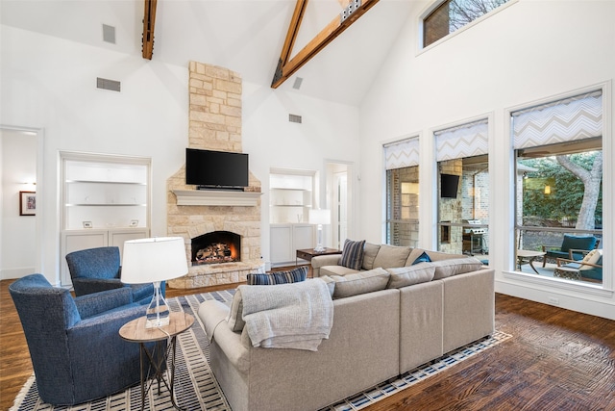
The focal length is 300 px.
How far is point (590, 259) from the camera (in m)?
3.84
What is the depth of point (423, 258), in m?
3.43
